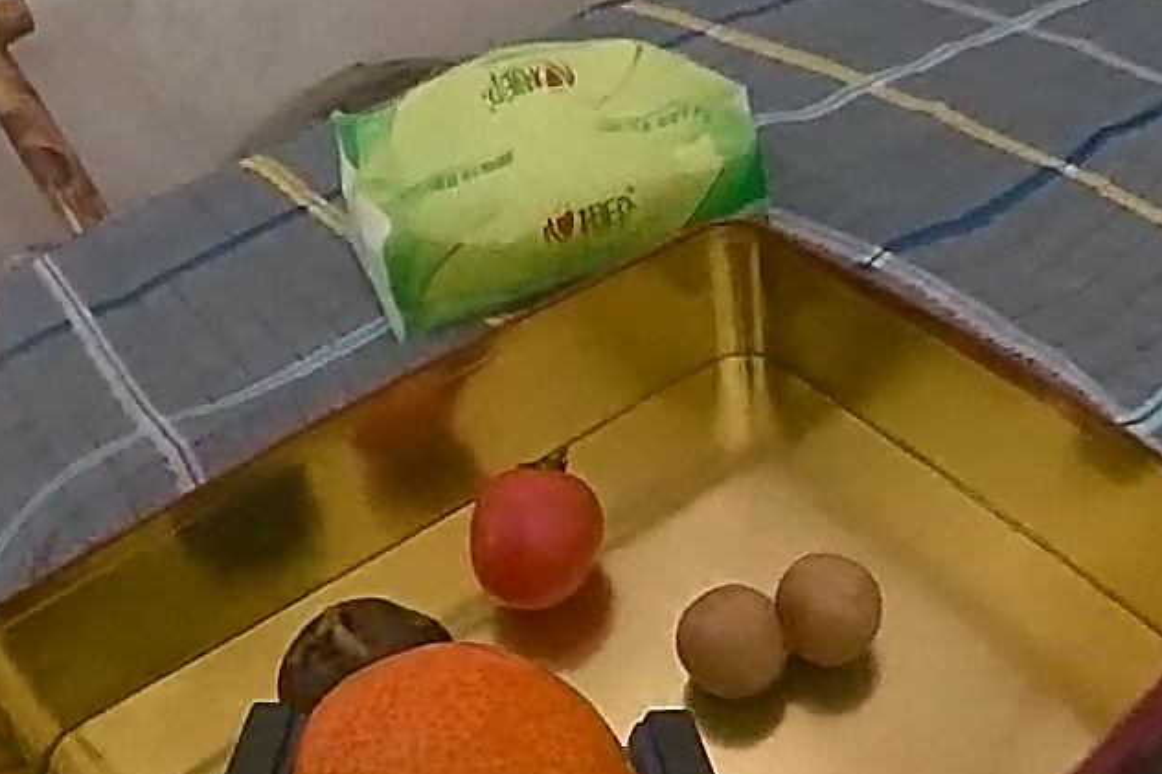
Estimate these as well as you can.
### Which of the two, the green tissue pack or the red fruit seen at 535,521, is further from the camera? Answer in a sentence.
The green tissue pack is the farther one.

### Find the true width of the red fruit seen at 535,521. Give it in cm. Tell me briefly.
3.1 cm or so.

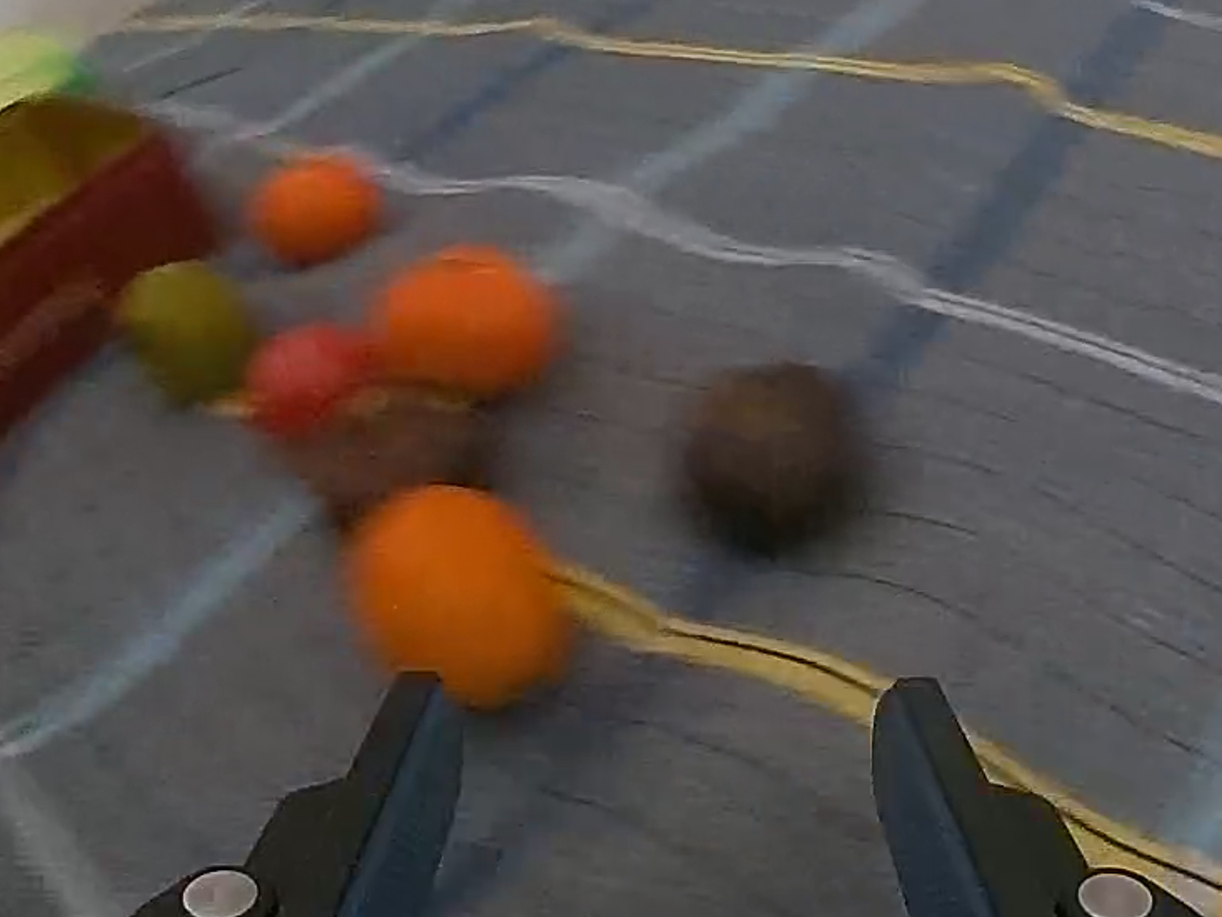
### Which of the two, the dark brown fruit seen at 772,440 or the red fruit seen at 300,374, is further from the camera? Answer in a sentence.
The red fruit is the farther one.

### Find the true width of the orange seen at 449,577. Give it in cm. Tell me briefly.
3.4 cm or so.

